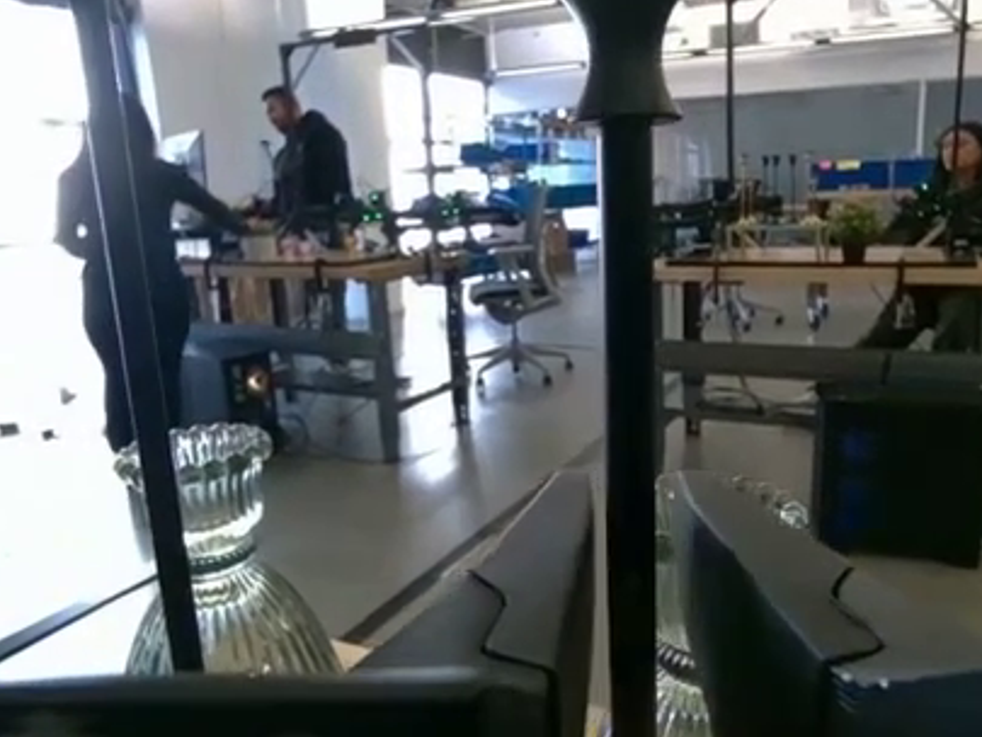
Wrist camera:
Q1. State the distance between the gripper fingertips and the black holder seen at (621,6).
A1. 64 millimeters.

